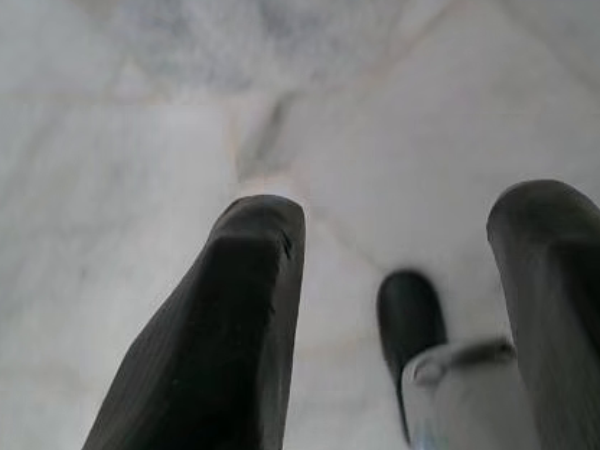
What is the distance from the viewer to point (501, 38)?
619 millimetres

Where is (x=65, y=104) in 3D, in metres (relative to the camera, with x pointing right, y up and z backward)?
(-0.268, 0.139, -0.691)

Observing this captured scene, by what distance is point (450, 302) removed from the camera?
24.77 inches

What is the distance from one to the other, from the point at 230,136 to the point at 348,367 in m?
0.286

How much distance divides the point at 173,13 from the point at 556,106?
0.445 meters

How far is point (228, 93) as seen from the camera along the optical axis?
661 mm

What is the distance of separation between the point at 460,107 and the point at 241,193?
26.2 centimetres

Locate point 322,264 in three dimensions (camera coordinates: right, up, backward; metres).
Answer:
(0.026, -0.043, -0.649)

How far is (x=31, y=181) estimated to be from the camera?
0.699 metres

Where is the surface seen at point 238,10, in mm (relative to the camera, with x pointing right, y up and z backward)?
(-70, 244, -659)

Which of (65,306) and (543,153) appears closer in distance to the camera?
(543,153)

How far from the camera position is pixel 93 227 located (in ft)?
2.256

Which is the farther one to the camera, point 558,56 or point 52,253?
point 52,253

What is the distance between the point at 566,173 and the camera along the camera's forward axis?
2.008 ft

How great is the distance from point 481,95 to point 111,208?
1.424ft

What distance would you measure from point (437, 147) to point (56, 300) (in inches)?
18.14

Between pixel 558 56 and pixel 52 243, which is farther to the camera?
pixel 52 243

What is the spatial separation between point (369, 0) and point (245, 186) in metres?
0.252

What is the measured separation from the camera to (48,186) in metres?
0.696

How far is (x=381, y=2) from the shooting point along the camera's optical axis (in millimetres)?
636

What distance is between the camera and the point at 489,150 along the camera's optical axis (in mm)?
622
